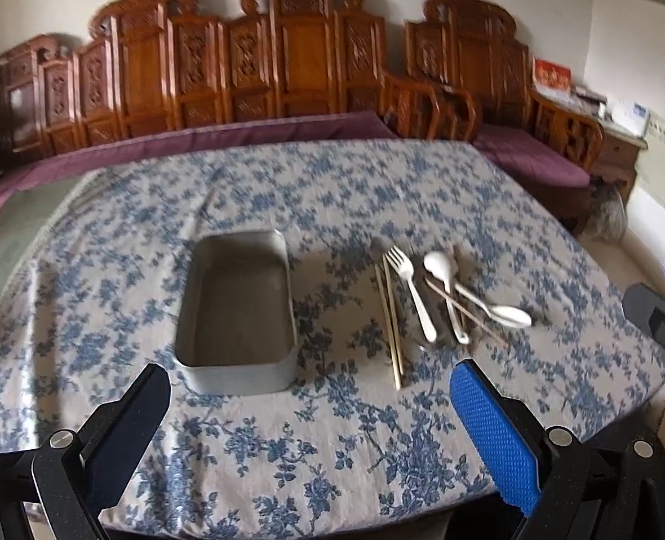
What's the range from the camera to point column 169, row 45 (centimetres)? Answer in JSON.
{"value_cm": 111.4}
Check which of point column 371, row 244 and point column 530, row 167 is farther from the camera. Answer in JSON.
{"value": "point column 530, row 167"}
Point column 536, row 48 or point column 72, row 456: which one is farther away from the camera? Answer in JSON.
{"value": "point column 536, row 48"}
What's the depth of point column 203, row 284 in this frame (centimetres)? Answer in JSON.
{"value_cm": 43.8}
distance camera point column 262, row 67
In centimetres, please. Answer in JSON.
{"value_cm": 124.3}
